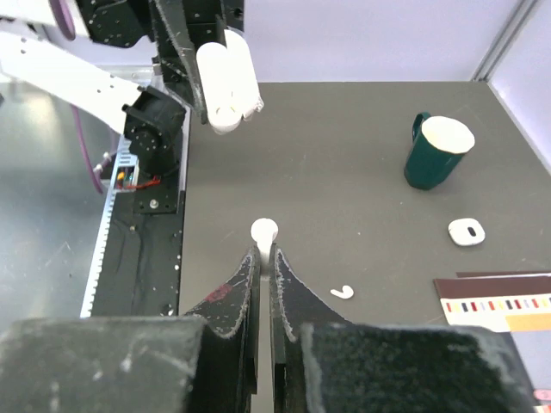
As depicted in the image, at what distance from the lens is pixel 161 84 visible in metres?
0.737

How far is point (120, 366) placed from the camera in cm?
3.1

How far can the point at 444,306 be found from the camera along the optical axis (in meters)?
0.492

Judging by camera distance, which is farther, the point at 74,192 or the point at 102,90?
the point at 74,192

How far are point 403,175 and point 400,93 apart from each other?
9.96 inches

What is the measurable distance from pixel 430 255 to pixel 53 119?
74.3cm

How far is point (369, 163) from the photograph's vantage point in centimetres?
64.5

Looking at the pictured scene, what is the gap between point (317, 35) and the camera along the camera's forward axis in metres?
0.746

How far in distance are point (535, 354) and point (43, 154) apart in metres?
0.849

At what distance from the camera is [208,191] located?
23.11 inches

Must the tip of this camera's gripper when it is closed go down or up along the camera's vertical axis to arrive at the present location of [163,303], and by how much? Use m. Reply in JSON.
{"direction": "down", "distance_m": 0.112}

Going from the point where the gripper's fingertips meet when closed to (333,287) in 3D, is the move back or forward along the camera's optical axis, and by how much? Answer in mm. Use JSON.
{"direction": "forward", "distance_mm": 353}

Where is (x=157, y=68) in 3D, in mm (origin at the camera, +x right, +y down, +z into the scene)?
(-105, -125, 297)

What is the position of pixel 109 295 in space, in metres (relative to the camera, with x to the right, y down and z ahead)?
(-0.232, 0.121, 0.470)

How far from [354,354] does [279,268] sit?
0.084m

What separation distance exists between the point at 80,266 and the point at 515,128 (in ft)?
2.910

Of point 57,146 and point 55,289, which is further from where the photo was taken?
point 57,146

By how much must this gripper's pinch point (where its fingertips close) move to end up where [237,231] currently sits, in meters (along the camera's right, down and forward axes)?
(-0.058, 0.015, 0.398)

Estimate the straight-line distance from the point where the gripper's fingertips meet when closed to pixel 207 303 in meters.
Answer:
0.064

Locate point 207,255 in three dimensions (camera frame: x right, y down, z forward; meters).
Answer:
(-0.104, 0.071, 0.520)

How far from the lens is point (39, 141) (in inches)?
24.54

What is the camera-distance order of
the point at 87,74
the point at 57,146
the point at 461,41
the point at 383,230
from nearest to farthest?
the point at 87,74
the point at 383,230
the point at 57,146
the point at 461,41

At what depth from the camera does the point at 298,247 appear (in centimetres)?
53.6

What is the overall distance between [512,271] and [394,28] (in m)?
0.557

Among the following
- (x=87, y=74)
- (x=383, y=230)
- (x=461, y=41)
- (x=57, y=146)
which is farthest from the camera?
(x=461, y=41)

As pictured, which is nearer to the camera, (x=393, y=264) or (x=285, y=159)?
(x=393, y=264)

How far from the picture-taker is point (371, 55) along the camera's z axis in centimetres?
79.6
